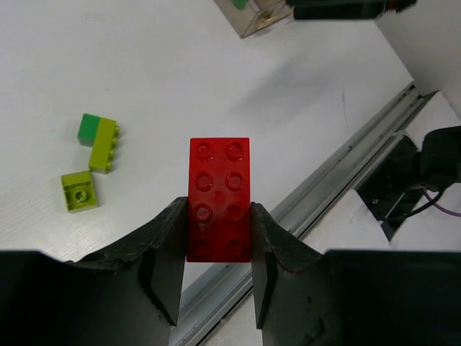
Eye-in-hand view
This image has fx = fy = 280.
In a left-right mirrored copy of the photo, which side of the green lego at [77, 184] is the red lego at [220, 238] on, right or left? left
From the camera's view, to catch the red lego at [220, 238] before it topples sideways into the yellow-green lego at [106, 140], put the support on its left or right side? left
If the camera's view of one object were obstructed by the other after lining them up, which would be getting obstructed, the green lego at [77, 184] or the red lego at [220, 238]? the green lego
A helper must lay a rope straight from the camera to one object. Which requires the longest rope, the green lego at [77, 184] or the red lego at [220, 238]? the green lego
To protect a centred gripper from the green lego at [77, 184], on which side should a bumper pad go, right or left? left
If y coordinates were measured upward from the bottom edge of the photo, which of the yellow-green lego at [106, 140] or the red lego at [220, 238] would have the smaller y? the red lego
